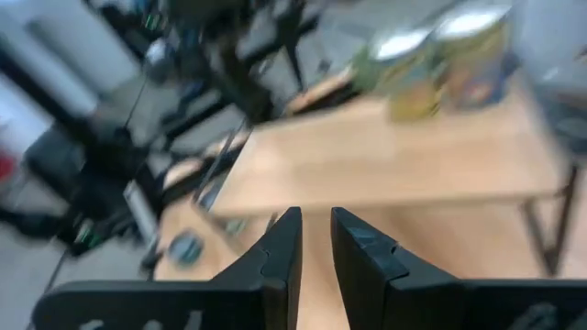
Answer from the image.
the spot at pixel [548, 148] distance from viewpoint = 0.274 m
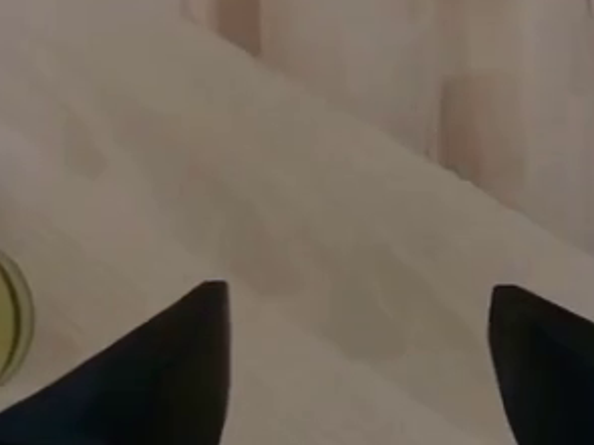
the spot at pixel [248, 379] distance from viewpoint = 0.257 m
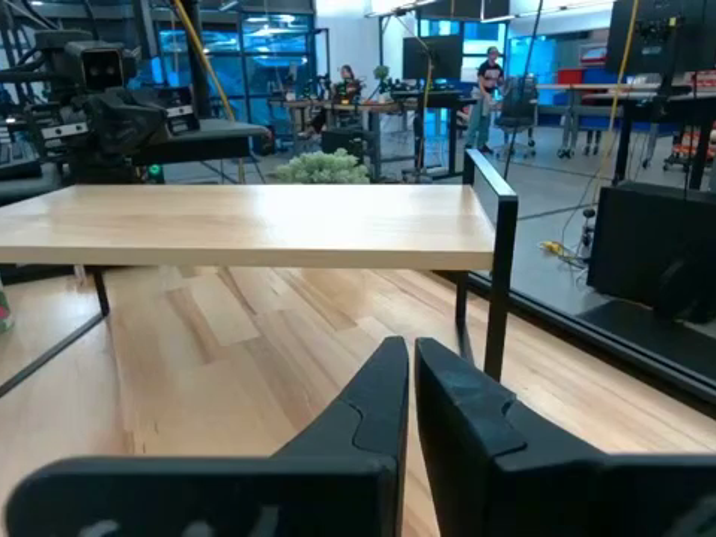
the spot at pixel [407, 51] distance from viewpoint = 4.418 m
